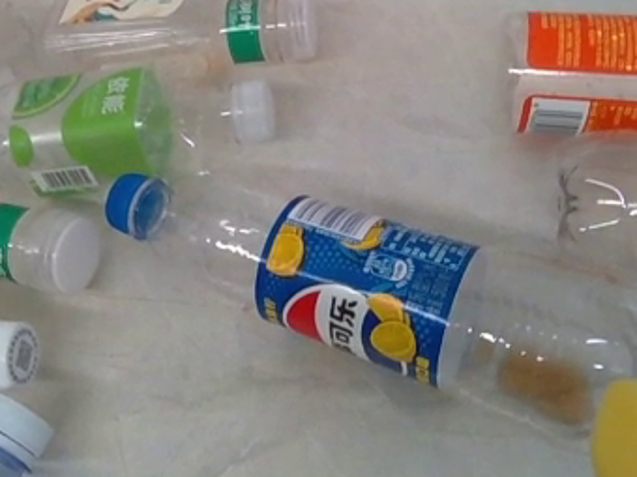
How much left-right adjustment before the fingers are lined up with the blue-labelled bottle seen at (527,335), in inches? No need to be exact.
Roughly 4 in right for the blue-labelled bottle seen at (527,335).
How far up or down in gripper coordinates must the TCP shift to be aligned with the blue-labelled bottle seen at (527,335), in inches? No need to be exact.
The TCP, moving up or down in the gripper's frame to center on the blue-labelled bottle seen at (527,335), needs to go 4 in down.
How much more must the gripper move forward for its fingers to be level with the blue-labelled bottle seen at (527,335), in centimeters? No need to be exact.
Something like 13 cm.
